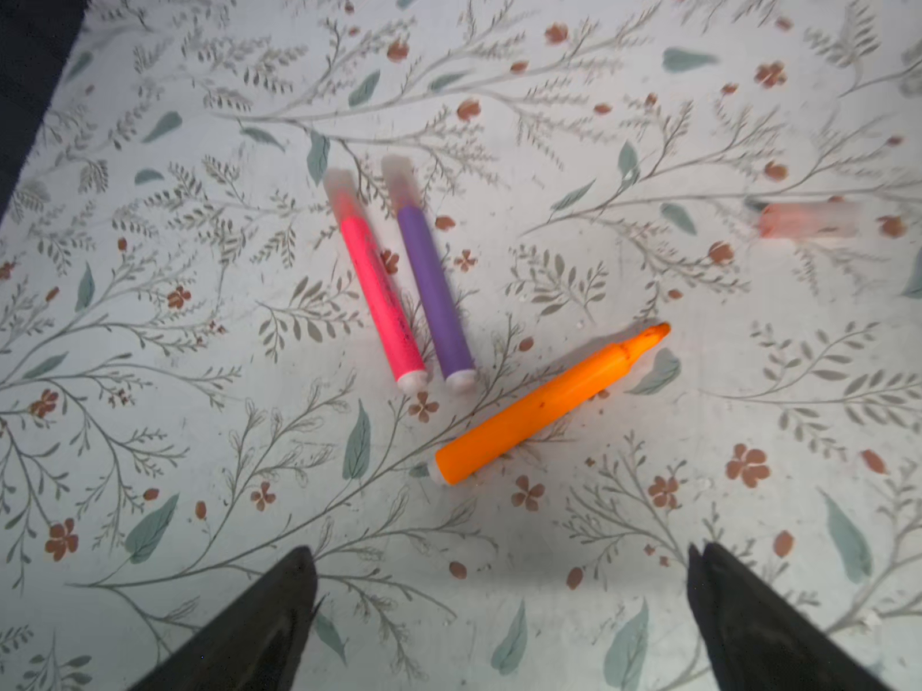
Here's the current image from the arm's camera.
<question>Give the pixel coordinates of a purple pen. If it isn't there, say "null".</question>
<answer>(433, 287)</answer>
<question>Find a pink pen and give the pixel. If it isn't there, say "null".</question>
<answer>(378, 287)</answer>
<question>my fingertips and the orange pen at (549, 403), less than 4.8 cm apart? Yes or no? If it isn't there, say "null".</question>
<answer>no</answer>
